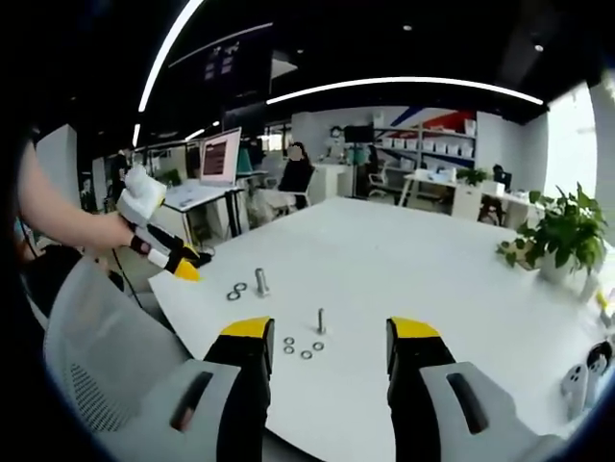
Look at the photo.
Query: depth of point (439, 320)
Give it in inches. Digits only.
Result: 13
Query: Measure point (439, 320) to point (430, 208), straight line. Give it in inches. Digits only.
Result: 151
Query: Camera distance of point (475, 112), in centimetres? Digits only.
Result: 341
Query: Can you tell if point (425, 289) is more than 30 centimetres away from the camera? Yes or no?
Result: yes
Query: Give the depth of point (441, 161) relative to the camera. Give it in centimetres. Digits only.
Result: 429
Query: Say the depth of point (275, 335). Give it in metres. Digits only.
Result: 0.33
